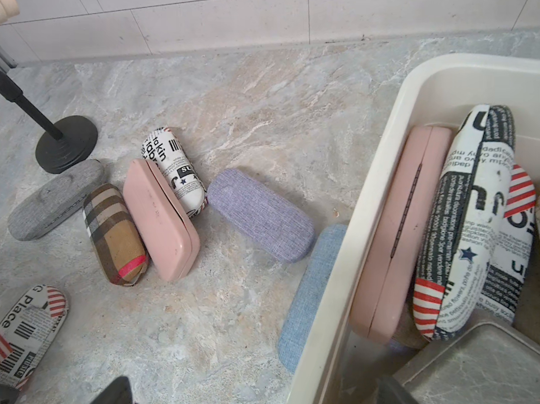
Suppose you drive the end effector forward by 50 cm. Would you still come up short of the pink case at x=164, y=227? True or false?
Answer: False.
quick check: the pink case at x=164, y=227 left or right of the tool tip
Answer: left
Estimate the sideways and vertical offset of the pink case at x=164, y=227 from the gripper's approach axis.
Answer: Left: 10.6 cm and down: 8.9 cm.
